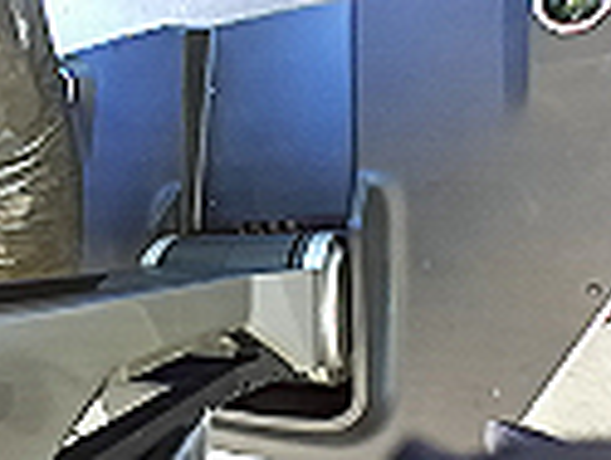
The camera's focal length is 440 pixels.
quick check: the point at [261, 340] or the point at [496, 178] closer to cam? point at [261, 340]
Guess how far the point at [549, 178] is from the lens. Give it in cm. Number only. 36
The point at [261, 159] or the point at [564, 242]: which one is nearer the camera? point at [564, 242]
So how far away from us is the point at [153, 256] in this picture? Give it in cm. Number only. 38
